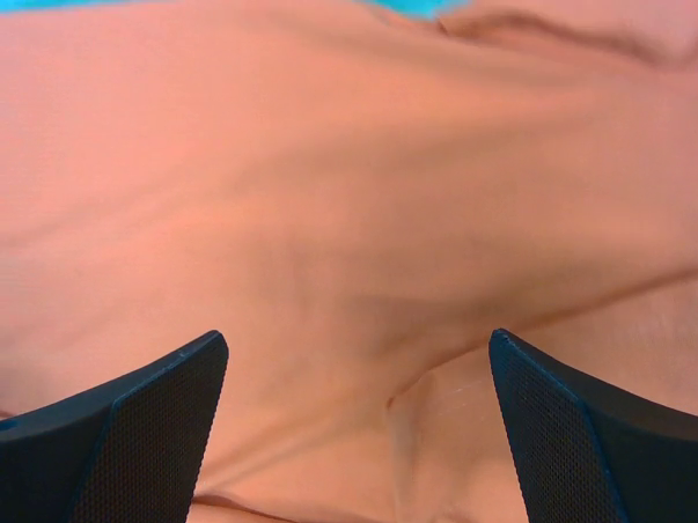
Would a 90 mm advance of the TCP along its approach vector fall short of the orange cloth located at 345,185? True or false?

false

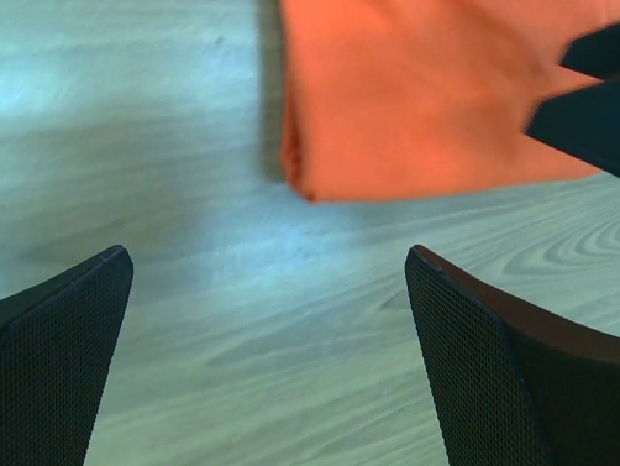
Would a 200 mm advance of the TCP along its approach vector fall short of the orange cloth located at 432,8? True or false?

false

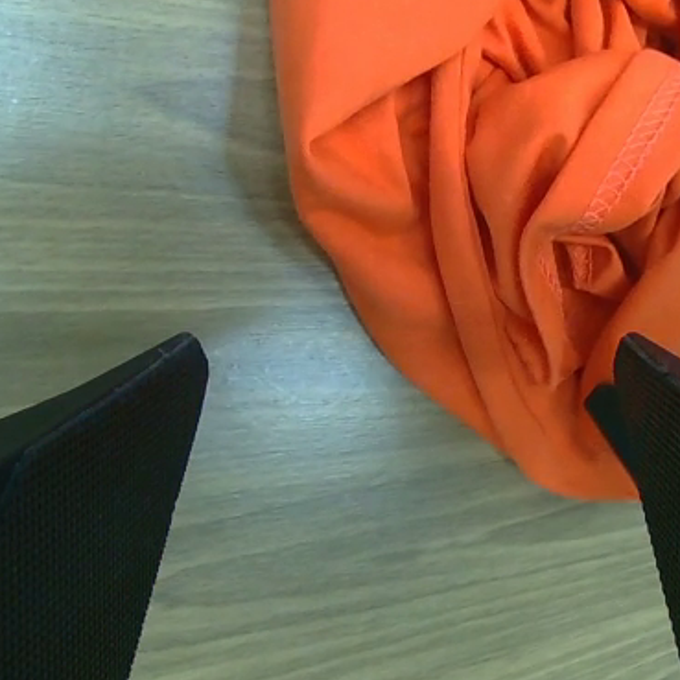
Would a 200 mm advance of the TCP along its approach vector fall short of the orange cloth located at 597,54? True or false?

false

